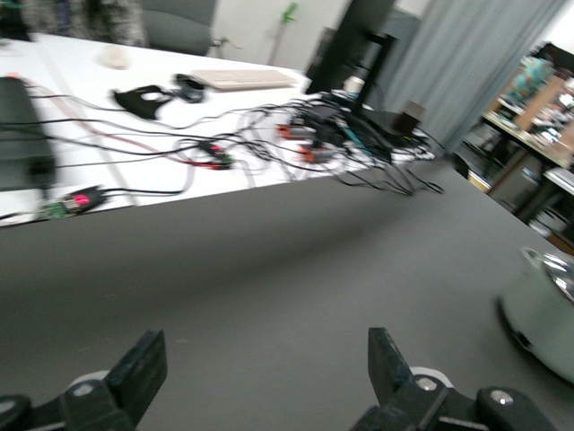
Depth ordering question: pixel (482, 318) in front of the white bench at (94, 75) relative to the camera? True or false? true
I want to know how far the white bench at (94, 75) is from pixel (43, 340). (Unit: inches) ~27.7 inches
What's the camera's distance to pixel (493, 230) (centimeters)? ~104.3 centimeters
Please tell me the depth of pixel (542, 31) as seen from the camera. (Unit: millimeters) ~1116 millimeters
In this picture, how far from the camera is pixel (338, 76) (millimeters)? ~992 millimeters
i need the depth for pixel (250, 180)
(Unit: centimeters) ~76.2 centimeters
